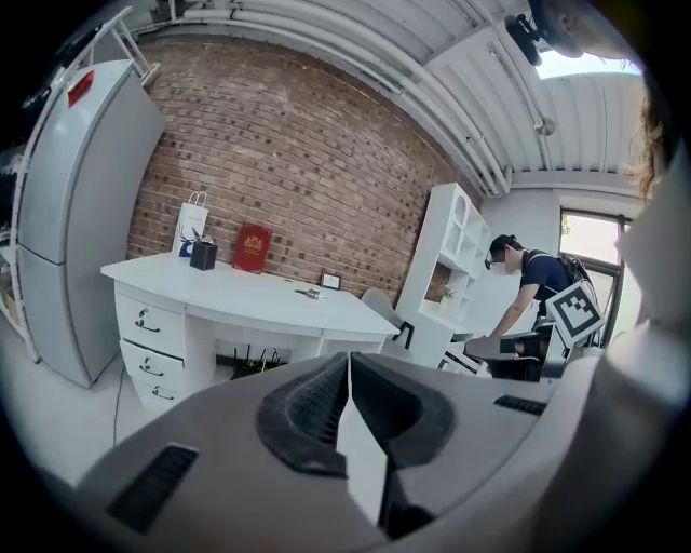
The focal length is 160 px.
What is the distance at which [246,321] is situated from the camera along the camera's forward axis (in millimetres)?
450

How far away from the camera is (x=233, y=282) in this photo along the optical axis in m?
0.63

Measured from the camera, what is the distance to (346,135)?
98.2 centimetres

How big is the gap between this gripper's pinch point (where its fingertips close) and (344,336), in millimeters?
550

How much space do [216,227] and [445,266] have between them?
2076 millimetres

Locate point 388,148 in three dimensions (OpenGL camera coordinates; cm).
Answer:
(35.5, 106.3, -113.8)

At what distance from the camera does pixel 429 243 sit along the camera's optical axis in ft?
4.20

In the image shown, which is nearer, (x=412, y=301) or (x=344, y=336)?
(x=344, y=336)

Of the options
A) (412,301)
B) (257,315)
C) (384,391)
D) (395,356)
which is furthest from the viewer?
(412,301)

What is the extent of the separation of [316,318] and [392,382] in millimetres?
548

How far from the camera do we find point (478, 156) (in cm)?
124.7

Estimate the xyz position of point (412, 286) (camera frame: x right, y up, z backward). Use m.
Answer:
(0.576, -0.098, -1.333)

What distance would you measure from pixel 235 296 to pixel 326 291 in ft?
1.97

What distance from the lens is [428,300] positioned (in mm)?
1611

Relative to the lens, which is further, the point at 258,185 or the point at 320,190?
the point at 320,190

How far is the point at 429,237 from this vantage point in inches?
50.77

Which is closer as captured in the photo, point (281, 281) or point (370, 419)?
point (370, 419)

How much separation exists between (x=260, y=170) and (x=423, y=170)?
142.5 centimetres

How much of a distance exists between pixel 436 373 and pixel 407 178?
1595 mm

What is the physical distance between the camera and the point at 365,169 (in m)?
1.10

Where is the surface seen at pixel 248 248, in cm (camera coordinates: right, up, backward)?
(-54.5, 14.9, -83.5)

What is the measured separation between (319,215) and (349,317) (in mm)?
707

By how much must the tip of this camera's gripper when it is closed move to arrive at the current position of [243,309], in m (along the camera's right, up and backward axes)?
(-0.330, -0.054, -0.350)

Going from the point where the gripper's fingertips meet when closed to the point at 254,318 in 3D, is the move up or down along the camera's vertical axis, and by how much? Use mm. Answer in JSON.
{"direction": "down", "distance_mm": 76}

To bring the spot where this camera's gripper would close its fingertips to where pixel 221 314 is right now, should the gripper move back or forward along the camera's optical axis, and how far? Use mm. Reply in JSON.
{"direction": "forward", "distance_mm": 304}

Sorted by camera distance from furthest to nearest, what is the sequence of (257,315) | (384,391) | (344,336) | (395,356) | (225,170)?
(395,356), (225,170), (344,336), (257,315), (384,391)

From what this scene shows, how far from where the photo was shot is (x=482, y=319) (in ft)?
5.08
